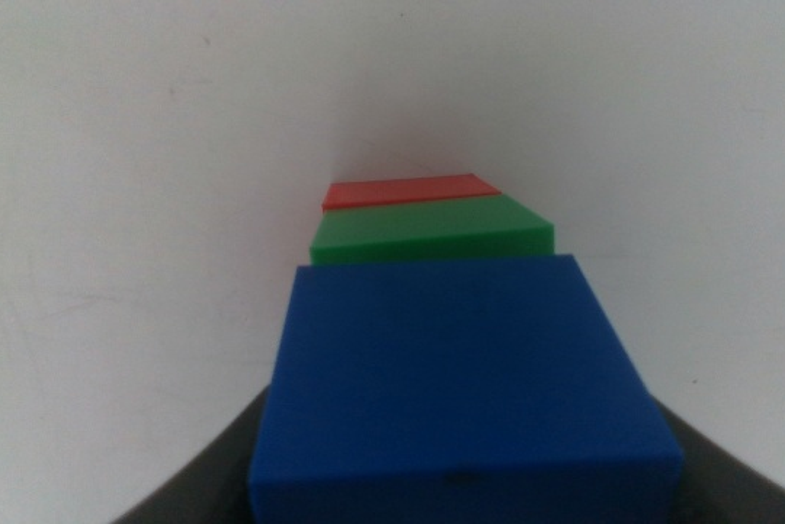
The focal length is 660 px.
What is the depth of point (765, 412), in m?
0.269
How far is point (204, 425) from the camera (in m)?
0.238
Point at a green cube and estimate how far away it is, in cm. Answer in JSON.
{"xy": [432, 232], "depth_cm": 16.7}
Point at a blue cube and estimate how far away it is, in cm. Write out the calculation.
Position in the image: (463, 386)
Opposite edges: (269, 390), (644, 390)
Apparent span = 644 - 269 = 375 px
Physical span: about 6.0 cm
Distance from the camera = focal length * physical span / apparent span = 660 * 6.0 / 375 = 10.6 cm
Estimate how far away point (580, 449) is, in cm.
9.5
